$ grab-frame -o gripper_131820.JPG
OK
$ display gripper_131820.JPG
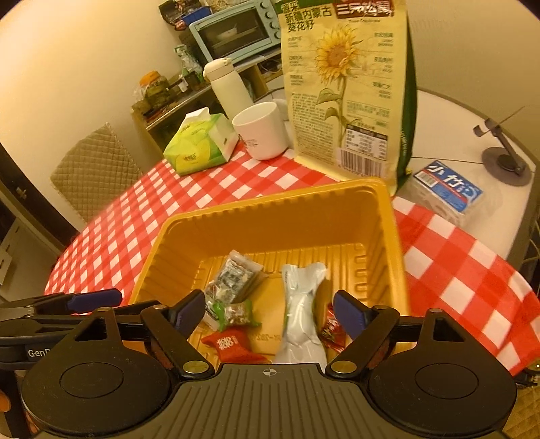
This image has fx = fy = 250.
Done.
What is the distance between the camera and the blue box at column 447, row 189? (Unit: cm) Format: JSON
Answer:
{"value_cm": 22.8}
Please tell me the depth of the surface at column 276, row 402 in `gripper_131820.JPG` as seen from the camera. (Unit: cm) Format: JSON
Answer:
{"value_cm": 4.6}
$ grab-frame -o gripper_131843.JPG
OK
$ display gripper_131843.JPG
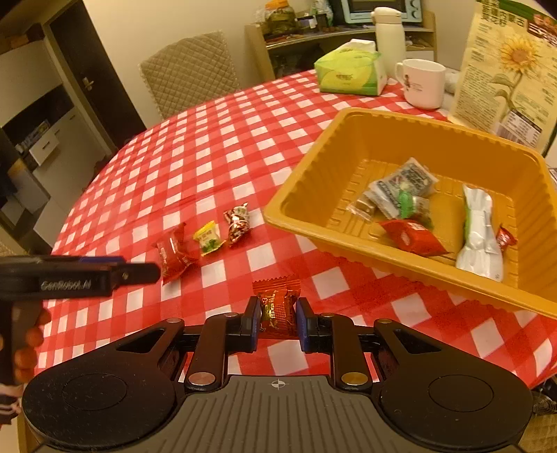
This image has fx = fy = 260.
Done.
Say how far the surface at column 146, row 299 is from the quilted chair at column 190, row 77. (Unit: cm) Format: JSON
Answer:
{"value_cm": 117.6}
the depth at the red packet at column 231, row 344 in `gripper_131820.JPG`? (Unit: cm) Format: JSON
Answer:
{"value_cm": 21.8}
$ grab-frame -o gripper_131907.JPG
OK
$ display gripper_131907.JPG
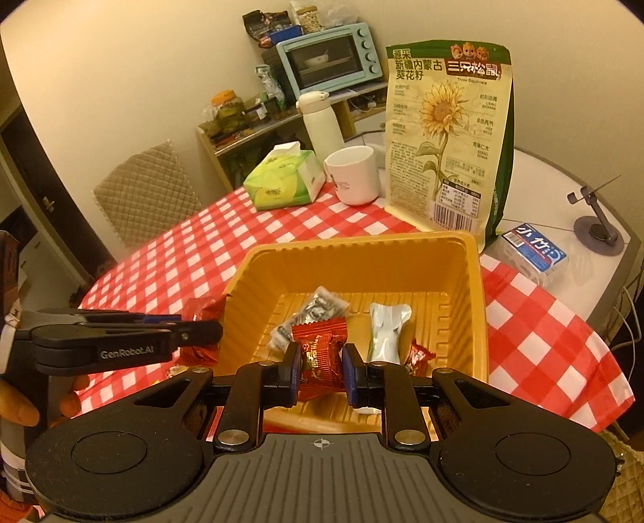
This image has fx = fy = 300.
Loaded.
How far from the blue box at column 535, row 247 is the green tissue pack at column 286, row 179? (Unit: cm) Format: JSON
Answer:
{"value_cm": 43.6}
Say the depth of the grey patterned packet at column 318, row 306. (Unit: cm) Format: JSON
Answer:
{"value_cm": 33.6}
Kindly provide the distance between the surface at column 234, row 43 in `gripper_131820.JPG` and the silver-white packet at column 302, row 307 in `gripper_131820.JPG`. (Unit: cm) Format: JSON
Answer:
{"value_cm": 130.3}
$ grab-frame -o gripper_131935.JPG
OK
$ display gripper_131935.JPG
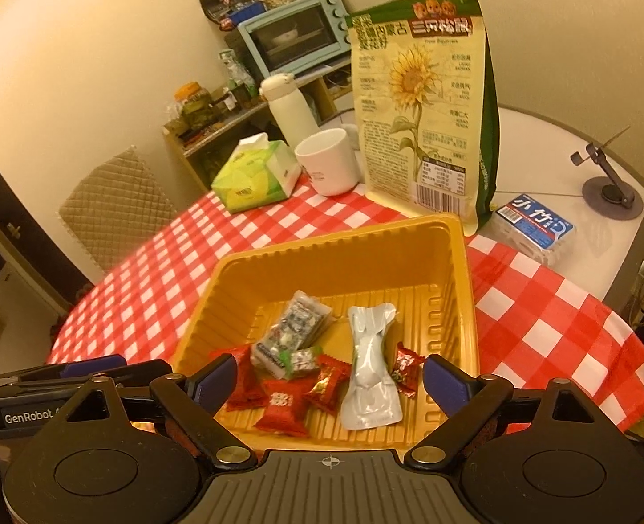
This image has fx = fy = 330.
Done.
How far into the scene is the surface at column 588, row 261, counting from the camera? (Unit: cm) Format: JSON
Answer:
{"value_cm": 26.4}
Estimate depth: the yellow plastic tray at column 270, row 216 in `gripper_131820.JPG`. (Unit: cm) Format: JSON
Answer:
{"value_cm": 27.6}
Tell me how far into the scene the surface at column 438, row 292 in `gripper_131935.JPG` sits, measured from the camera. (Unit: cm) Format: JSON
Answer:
{"value_cm": 31.5}
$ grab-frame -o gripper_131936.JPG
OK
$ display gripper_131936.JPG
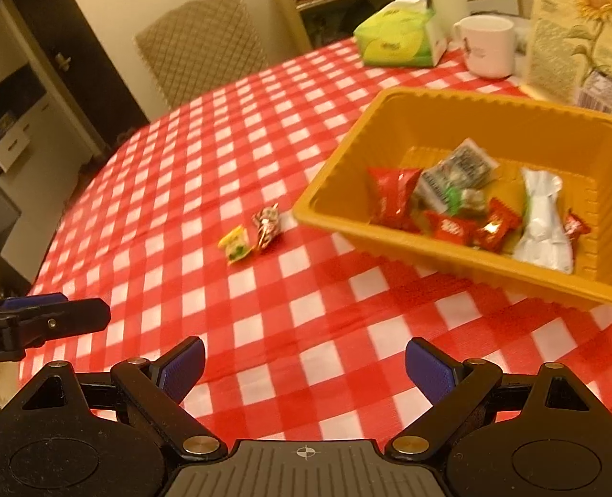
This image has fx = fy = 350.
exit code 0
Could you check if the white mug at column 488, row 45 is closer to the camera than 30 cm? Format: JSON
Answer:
{"value": false}
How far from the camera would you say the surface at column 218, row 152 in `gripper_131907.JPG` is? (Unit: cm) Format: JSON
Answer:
{"value_cm": 104.6}
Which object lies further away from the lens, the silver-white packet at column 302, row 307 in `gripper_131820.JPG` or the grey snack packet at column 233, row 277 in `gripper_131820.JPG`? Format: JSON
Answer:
{"value": "grey snack packet"}
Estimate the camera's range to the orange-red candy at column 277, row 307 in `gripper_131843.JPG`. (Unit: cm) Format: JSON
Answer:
{"value_cm": 13.5}
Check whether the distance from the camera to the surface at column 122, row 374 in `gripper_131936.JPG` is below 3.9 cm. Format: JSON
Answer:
{"value": false}
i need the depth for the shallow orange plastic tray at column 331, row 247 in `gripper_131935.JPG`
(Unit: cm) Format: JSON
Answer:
{"value_cm": 33.8}
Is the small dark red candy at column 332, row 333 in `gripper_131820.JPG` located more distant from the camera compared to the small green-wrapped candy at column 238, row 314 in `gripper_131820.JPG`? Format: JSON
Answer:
{"value": false}
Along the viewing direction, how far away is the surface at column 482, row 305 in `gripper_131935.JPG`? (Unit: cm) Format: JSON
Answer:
{"value_cm": 28.5}
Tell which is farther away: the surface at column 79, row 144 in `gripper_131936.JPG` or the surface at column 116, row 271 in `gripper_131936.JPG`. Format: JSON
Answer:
{"value": "surface at column 79, row 144 in `gripper_131936.JPG`"}
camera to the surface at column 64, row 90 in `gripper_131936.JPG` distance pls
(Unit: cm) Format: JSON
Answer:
{"value_cm": 251.9}
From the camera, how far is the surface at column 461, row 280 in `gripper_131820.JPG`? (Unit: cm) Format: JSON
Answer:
{"value_cm": 19.1}
